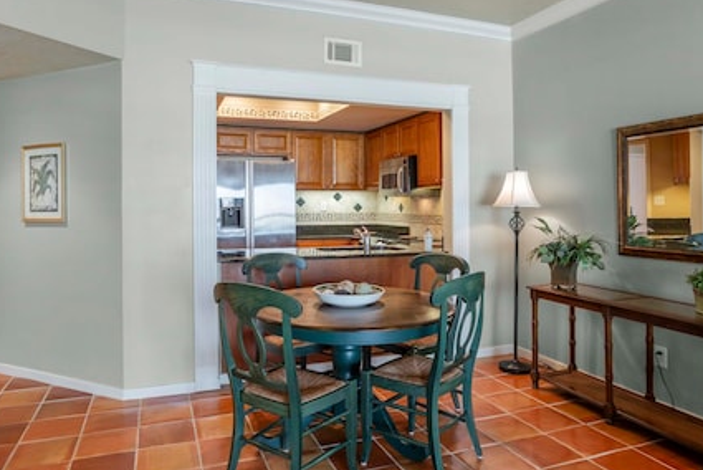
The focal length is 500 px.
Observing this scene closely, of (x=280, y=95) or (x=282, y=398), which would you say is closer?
(x=282, y=398)

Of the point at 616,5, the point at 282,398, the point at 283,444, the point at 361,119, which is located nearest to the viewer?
the point at 282,398

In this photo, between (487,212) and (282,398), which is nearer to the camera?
(282,398)

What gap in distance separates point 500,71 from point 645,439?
2791mm

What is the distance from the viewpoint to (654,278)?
3005 mm

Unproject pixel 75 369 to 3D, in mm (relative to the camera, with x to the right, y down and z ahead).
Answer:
(-1879, 906, 3466)

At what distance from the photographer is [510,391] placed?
3441 mm

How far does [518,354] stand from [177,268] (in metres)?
2.74

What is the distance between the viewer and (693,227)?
2.75 m

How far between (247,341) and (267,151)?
10.9 feet

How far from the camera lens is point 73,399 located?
3307 mm

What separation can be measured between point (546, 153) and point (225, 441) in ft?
9.68

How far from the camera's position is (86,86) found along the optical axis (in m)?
3.26

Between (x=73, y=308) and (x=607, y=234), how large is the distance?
11.8ft

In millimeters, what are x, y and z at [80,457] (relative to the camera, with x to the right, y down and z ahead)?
(-1344, 1092, 2556)

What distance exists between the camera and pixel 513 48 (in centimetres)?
407

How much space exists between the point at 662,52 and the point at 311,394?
2731 millimetres

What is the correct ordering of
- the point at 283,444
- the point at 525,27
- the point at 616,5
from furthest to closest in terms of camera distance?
the point at 525,27 → the point at 616,5 → the point at 283,444

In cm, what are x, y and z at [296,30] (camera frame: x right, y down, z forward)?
(-39, -145, 344)

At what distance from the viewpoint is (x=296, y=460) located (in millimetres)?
2055

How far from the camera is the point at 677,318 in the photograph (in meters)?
2.47

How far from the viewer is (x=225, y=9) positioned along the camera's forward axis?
10.7 feet

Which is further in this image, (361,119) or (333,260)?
(361,119)
